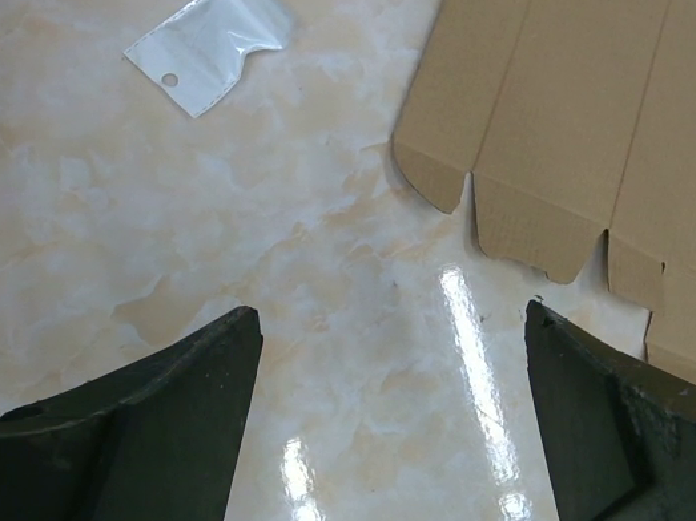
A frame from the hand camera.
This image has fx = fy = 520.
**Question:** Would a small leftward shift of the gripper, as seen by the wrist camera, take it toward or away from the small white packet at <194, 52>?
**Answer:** toward

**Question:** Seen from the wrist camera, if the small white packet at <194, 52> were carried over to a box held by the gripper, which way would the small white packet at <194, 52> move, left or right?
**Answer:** right

